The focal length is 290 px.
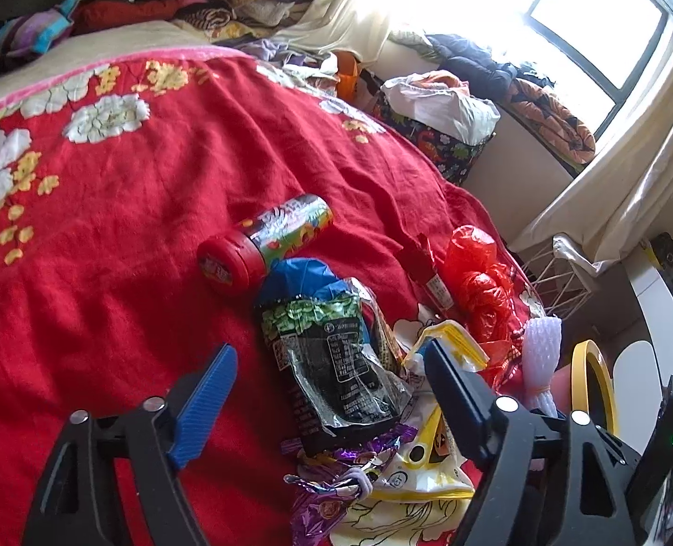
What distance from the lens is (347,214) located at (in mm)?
236

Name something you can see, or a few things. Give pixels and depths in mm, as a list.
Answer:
- crumpled red plastic bag (480, 276): 195 mm
- red-capped canister (262, 244): 139 mm
- purple wrapper (322, 495): 83 mm
- red flowered bedspread (117, 258): 124 mm

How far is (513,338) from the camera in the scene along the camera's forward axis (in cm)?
24.6

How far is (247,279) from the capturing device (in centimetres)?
13.0

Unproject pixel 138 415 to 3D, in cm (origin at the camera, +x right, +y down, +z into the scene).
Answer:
(-5.5, 4.0, 5.9)

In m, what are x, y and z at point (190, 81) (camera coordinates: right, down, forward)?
(-0.199, -0.267, 0.295)

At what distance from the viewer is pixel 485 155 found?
48.86 inches

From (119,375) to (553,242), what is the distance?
140.5cm

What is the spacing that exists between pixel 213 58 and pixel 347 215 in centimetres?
43.1

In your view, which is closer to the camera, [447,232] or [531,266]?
[447,232]

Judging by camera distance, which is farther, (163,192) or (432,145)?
(432,145)

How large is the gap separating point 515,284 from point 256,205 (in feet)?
1.032

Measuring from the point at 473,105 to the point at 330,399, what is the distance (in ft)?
3.913

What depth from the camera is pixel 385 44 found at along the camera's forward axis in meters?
1.233

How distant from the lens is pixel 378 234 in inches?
9.58

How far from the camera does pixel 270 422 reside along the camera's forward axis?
0.390 feet

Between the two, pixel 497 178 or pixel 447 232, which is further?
pixel 497 178

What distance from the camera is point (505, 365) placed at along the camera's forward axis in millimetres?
219
